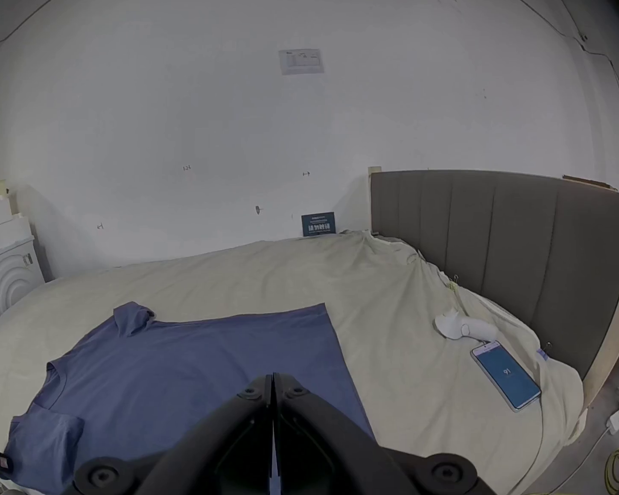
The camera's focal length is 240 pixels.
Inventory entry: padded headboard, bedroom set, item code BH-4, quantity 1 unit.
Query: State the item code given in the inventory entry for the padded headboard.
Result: The item code for the padded headboard is BH-4.
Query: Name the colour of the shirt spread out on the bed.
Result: Dark blue
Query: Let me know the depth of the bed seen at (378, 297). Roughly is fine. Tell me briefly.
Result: Roughly 563 millimetres from the viewpoint.
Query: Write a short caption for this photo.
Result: Robot gripper facing a shirt on a bed
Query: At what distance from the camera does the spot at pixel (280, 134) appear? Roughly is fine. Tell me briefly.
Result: About 1157 millimetres from the camera.
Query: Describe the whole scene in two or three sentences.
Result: A shirt is laid out on a bed covered with a pale, wrinkled sheet, with a padded headboard on the right. A phone and a white object lie on the sheet near the headboard, and a plain wall with a sheet of paper stuck to it is behind the bed. Dark gripper fingers reach in from the bottom of the view.
